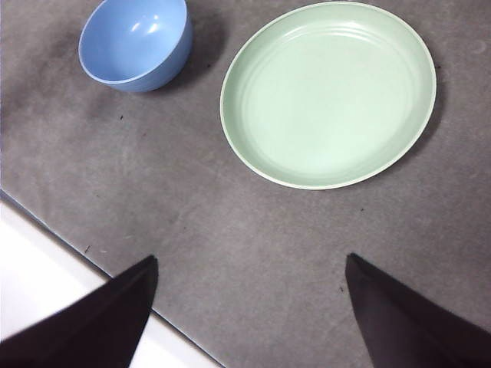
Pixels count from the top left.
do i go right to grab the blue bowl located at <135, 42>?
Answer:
No
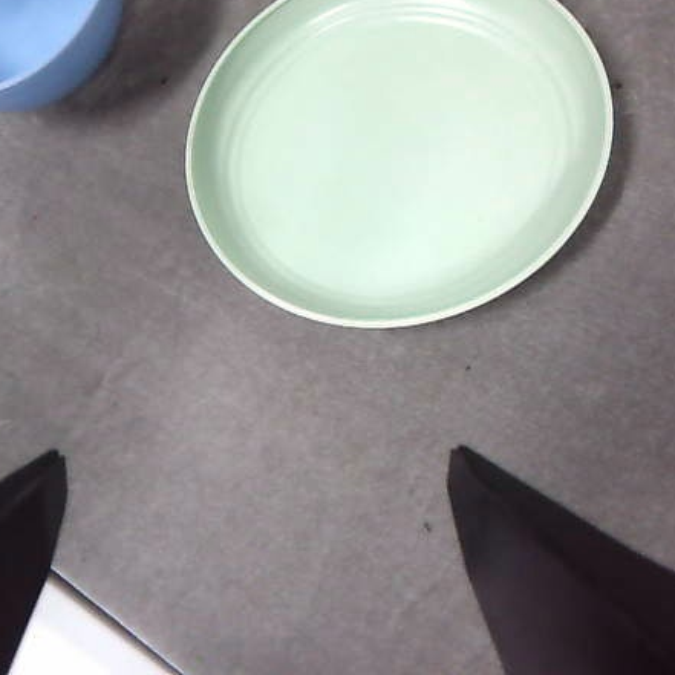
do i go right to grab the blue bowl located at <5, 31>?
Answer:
No
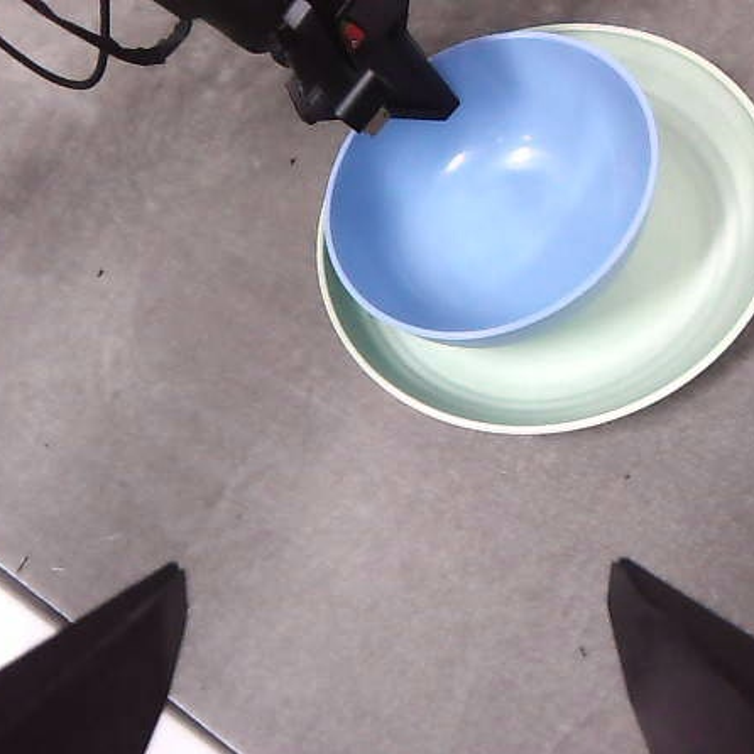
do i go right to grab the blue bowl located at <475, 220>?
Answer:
Yes
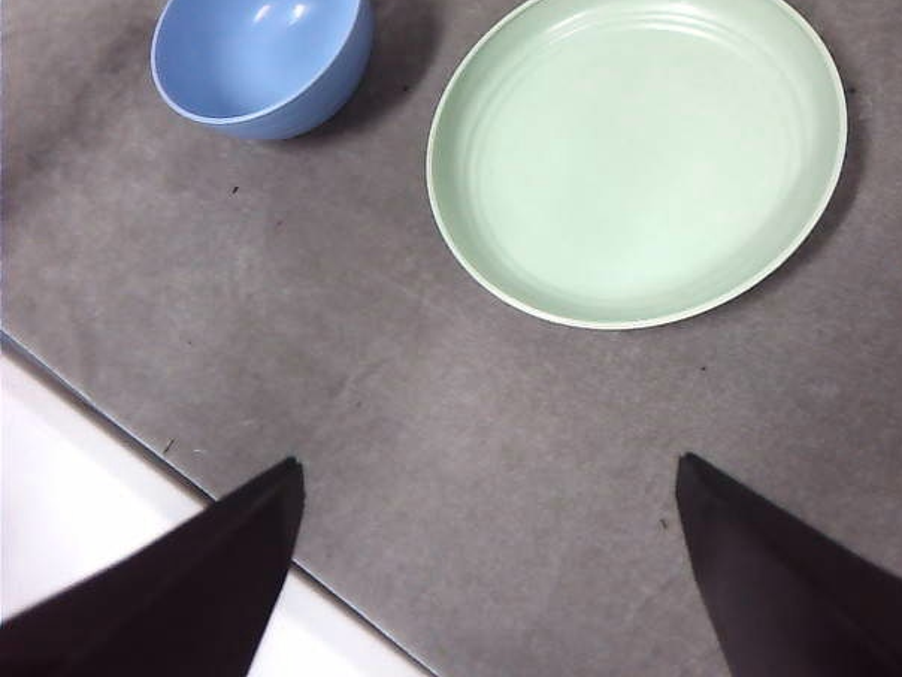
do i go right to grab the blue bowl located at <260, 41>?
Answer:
No
